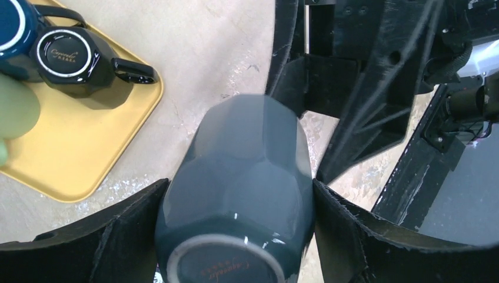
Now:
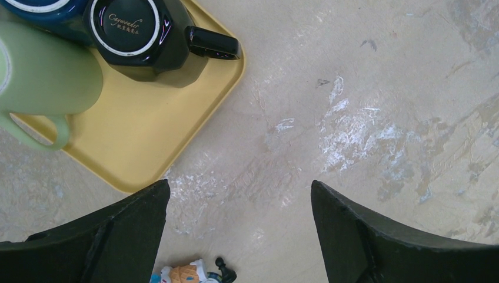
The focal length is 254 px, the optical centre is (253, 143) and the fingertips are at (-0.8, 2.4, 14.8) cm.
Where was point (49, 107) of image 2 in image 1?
out of view
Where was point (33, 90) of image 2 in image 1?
out of view
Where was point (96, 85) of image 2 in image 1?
[34, 111]
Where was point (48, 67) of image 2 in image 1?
out of view
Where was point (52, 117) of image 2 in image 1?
out of view
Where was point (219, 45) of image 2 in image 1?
[138, 70]
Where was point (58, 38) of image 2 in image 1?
[2, 74]
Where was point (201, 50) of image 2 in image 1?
[126, 77]
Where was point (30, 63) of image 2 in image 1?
out of view
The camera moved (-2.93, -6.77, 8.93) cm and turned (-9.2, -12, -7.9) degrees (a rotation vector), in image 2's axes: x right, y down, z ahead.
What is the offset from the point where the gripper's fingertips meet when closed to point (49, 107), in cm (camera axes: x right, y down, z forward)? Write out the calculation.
In image 1: out of view, so can't triangulate
Estimated depth: about 22.9 cm
Right of the camera: about -18.7 cm
Down from the camera: about -3.4 cm
From the fingertips = (right, down, depth) - fingertips = (-18.7, -3.4, 22.9) - (-0.8, 2.4, 14.8) = (-17.9, -5.8, 8.1) cm
Between the fingers? no
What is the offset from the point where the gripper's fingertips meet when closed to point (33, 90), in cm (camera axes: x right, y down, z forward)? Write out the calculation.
In image 1: out of view, so can't triangulate
Estimated depth: about 20.2 cm
Right of the camera: about -17.8 cm
Down from the camera: about -4.3 cm
From the fingertips = (right, down, depth) - fingertips = (-17.8, -4.3, 20.2) - (-0.8, 2.4, 14.8) = (-17.0, -6.7, 5.4) cm
Between the fingers? no
